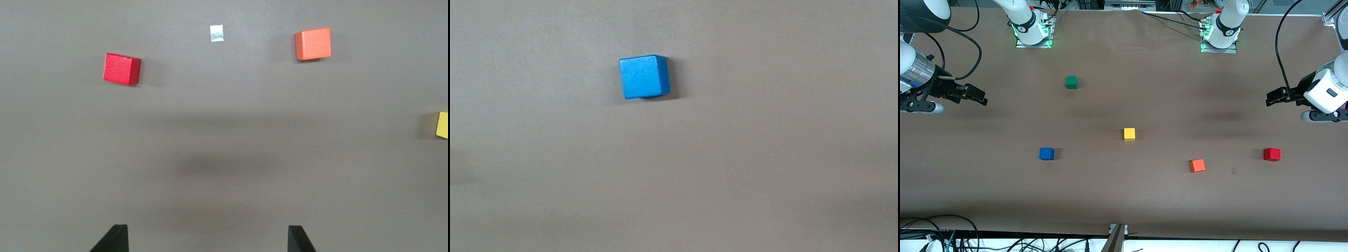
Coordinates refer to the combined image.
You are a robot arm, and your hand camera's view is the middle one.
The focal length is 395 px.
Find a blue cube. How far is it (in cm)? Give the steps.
Location: (644, 77)
Edge pixels: (620, 79), (670, 73)
Size in pixels = √((670 − 620)² + (79 − 73)²) = 50 px
True size ≈ 6.3 cm
Distance = focal length × true size ÷ size in pixels = 395 × 6.3 ÷ 50 = 49.8 cm
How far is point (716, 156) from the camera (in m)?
0.539
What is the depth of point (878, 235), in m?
0.538
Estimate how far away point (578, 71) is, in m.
0.536
